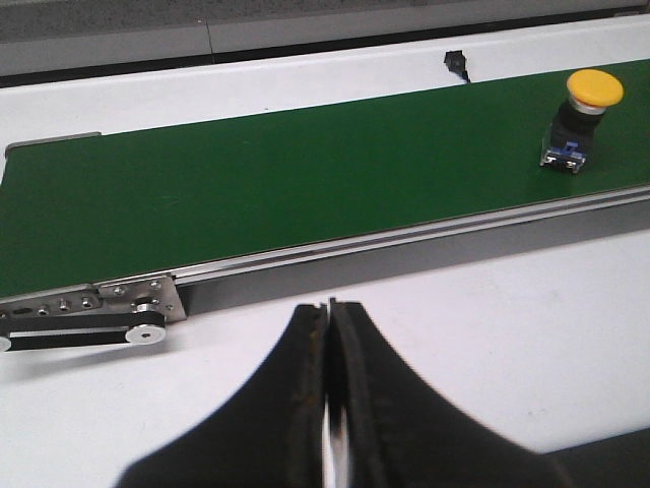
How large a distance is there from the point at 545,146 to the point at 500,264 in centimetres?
10.7

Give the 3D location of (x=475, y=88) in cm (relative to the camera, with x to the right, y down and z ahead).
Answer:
(14.2, -12.6, 47.5)

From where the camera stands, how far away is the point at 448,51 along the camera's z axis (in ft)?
2.073

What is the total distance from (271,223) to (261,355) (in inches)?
4.06

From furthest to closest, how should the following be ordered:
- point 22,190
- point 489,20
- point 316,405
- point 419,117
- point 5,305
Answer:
1. point 489,20
2. point 419,117
3. point 22,190
4. point 5,305
5. point 316,405

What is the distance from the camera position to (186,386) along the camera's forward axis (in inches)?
14.61

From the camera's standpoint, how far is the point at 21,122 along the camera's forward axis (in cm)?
54.2

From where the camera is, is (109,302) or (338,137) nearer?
(109,302)

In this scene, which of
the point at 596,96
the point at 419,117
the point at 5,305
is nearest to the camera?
the point at 5,305

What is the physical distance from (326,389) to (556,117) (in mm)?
366

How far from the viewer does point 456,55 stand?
60.9 centimetres

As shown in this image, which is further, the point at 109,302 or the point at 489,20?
the point at 489,20

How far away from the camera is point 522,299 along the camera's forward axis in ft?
1.378

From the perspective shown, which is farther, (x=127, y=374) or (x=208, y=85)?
(x=208, y=85)

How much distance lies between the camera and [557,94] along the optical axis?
0.469m

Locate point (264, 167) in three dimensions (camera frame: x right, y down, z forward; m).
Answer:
(-0.051, -0.045, 0.414)

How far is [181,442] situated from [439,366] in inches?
13.72

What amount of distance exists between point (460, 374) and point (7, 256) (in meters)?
0.342

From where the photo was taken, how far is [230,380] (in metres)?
0.375

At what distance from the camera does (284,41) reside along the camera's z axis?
61.6 cm

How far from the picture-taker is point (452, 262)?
0.442m

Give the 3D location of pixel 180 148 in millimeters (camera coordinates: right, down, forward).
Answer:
(-124, -62, 425)

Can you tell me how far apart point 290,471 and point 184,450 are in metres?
0.014
